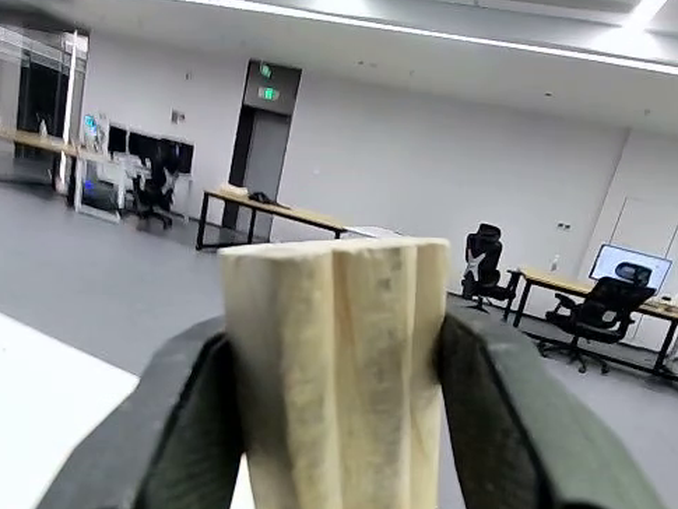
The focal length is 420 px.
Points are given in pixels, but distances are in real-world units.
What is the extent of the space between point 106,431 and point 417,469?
59mm

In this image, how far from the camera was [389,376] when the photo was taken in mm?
81

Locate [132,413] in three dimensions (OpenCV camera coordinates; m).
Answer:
(-0.031, 0.024, 0.064)

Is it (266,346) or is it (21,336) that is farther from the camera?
(21,336)

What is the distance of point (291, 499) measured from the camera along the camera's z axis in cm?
8.0

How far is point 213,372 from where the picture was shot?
2.92 inches

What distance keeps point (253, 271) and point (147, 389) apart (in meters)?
0.025

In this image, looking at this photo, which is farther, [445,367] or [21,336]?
[21,336]

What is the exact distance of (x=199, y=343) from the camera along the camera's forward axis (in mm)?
78

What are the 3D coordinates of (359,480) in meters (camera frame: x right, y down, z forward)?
(0.004, 0.046, 0.085)

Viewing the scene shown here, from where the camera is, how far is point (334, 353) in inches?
3.03

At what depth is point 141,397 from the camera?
0.067 meters

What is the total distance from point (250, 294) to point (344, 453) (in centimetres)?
3.8

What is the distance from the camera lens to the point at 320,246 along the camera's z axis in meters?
0.076

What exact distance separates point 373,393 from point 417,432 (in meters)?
0.014

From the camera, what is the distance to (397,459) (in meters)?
0.086

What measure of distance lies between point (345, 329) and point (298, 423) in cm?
1.9

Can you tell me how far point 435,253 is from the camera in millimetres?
79

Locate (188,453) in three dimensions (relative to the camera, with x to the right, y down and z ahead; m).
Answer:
(-0.022, 0.030, 0.063)
